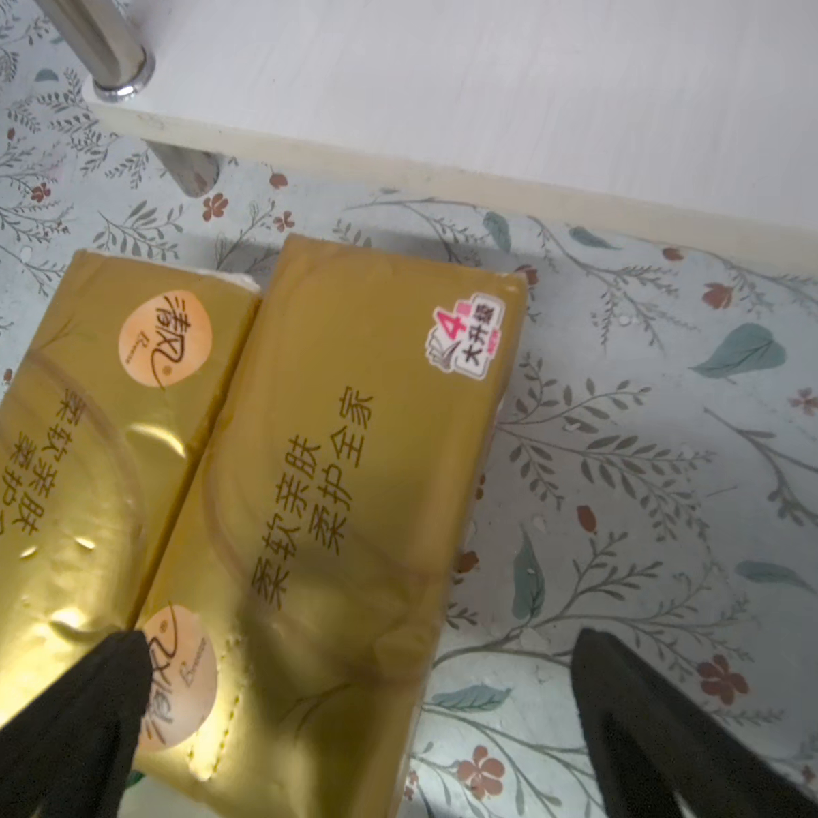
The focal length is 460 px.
### Compute the distance along the gripper's forward axis from the finger tips to the sticker at column 168, row 328.
3 inches

### The shiny gold tissue pack at column 285, row 603 is how far from the camera?
5 inches

### To grab the sticker at column 168, row 328, do I steer left or right?
left

